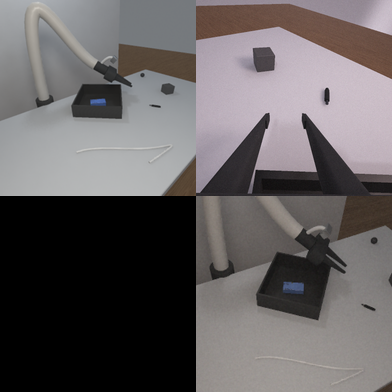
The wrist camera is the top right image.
<question>The plug within 300 millimeters of the fingers' ends?</question>
<answer>Yes.</answer>
<question>Relative to where the hand is now, is the cube left or right?</question>
<answer>left</answer>
<question>In the end effector's frame, where vertically is the cube compared with the gripper's line of pointing? (in mm)</question>
<answer>up 68</answer>
<question>If the end effector travels 76 millimeters straight along where it's pointed, does it stop short of the cube?</question>
<answer>Yes.</answer>
